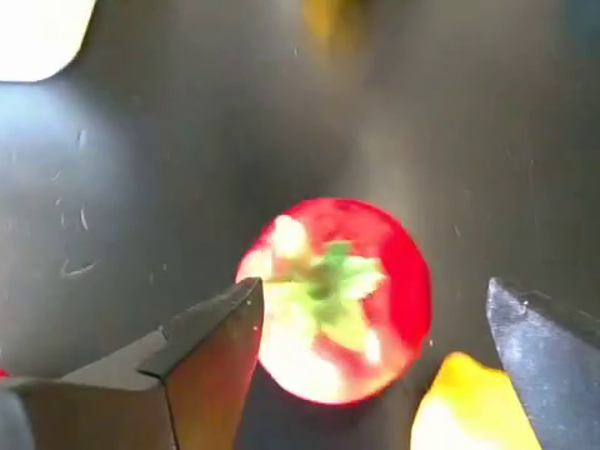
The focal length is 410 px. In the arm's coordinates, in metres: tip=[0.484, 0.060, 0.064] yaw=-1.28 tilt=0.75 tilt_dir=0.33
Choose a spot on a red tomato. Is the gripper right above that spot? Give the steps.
Red tomato: pixel (335, 300)
Spot straight below the gripper: (380, 303)
Error right in the image ~ -0.012 m
Error up in the image ~ 0.001 m
Image right, in the arm's axes = (cos(yaw), sin(yaw)) = (cos(-1.28), sin(-1.28)) = (0.287, -0.958)
Image up, in the arm's axes = (-sin(yaw), cos(yaw)) = (0.958, 0.287)
Move = error right * image right + error up * image up = -0.012 * (0.287, -0.958) + 0.001 * (0.958, 0.287) = (-0.002, 0.012) m
Goal = tip + move = (0.484, 0.060) + (-0.002, 0.012) = (0.482, 0.072) m
Distance to move = sqrt((-0.002)**2 + 0.012**2) = 0.012 m
Lined up (within 0.02 m)? 0.012 < 0.02, so yes
